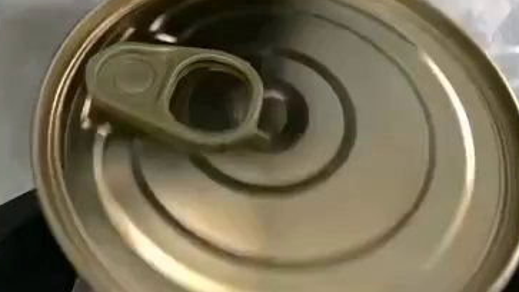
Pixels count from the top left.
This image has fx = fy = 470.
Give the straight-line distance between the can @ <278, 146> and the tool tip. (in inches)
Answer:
Estimated at 1.1 in.
